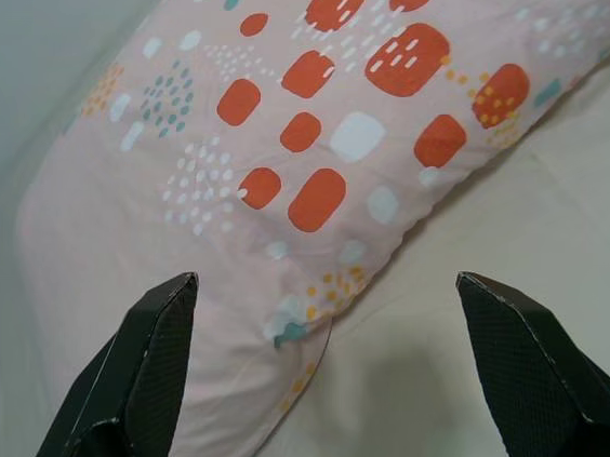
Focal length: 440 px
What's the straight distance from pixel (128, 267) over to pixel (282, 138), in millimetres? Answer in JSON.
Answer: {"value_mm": 139}
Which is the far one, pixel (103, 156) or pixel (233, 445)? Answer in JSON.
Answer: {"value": "pixel (103, 156)"}
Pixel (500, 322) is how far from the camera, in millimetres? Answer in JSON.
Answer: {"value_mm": 94}
